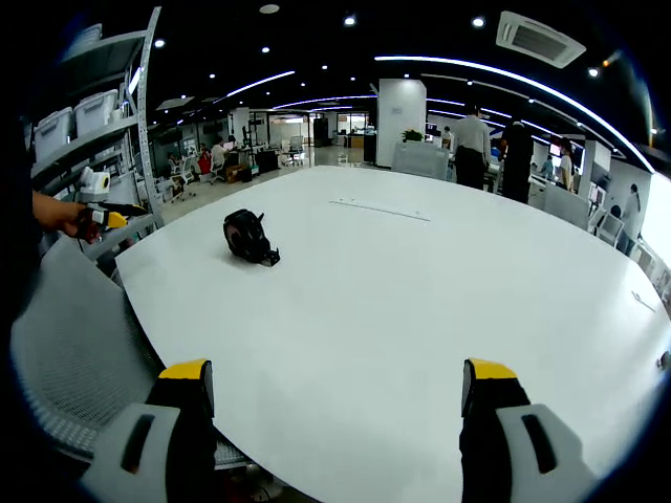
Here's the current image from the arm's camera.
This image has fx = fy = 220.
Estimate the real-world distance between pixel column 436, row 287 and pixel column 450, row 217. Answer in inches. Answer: Best guess: 13.5 inches.
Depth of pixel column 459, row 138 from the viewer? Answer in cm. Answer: 215.1 centimetres.
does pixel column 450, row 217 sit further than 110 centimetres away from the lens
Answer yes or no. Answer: No
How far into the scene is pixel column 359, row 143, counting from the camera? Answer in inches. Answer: The camera is 214.7 inches from pixel column 359, row 143.
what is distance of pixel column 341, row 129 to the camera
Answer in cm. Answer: It's 547.7 centimetres away.
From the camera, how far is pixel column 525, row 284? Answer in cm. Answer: That's 31.5 centimetres.
